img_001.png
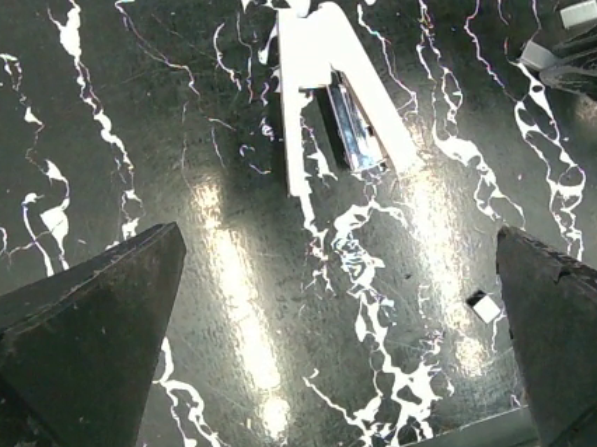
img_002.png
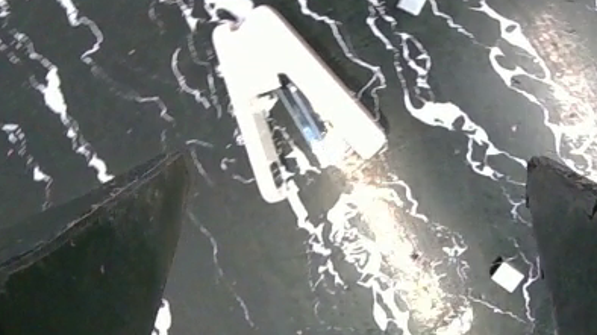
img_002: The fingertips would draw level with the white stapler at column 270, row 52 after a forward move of 0.147m.
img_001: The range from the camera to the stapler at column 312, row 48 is 0.302m.
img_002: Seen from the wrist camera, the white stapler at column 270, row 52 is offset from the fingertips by 0.048m to the left.
